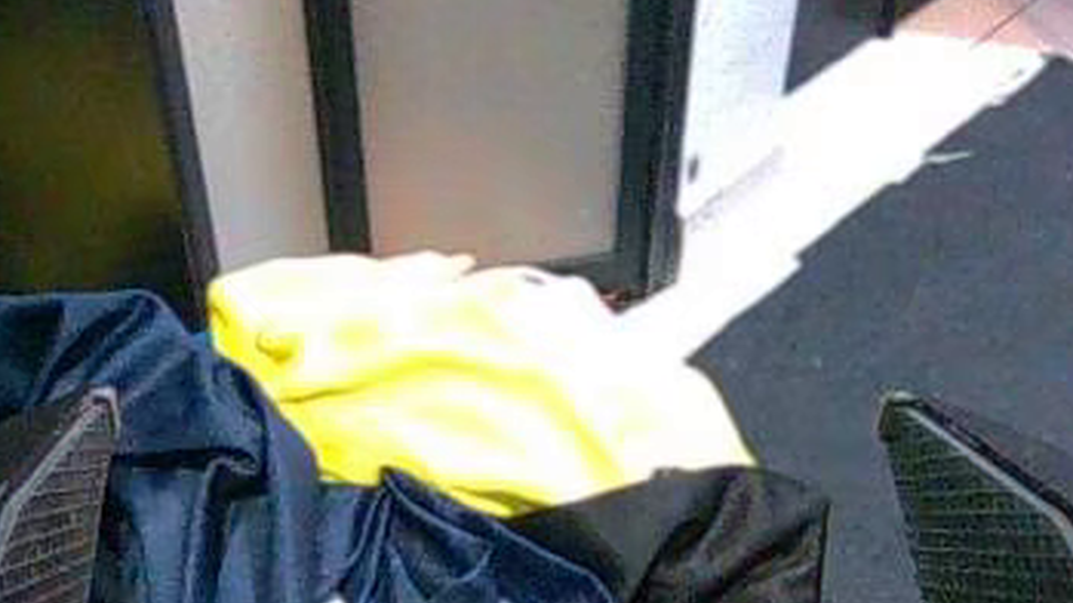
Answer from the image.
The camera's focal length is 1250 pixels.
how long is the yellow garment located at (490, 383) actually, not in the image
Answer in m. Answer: 0.201
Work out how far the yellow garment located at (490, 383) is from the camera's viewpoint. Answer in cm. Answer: 43.4
